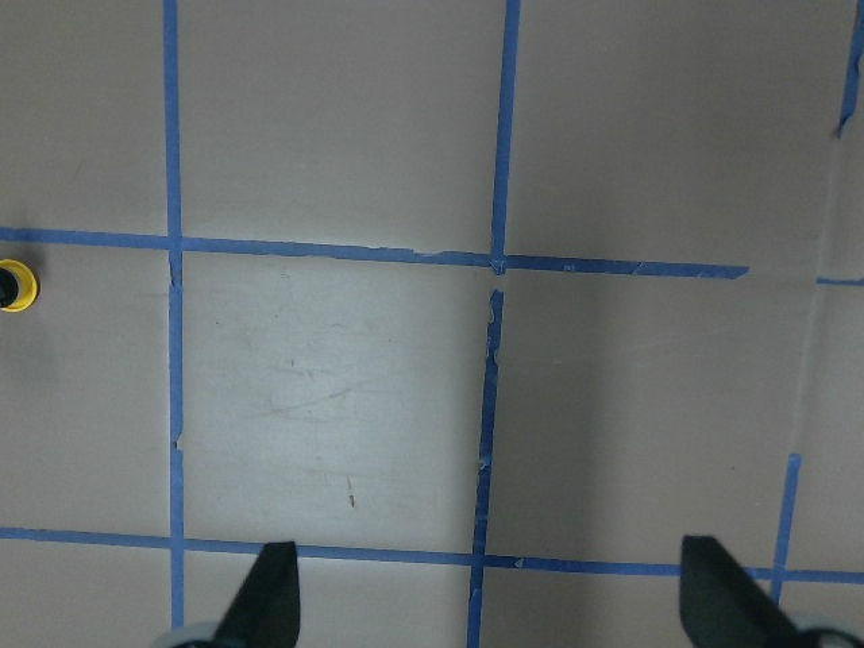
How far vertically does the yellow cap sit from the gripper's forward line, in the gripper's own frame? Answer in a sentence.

You need 5.4 cm up.

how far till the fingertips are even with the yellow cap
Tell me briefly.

About 31.0 cm.

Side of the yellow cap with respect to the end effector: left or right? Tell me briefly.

Left for the yellow cap.

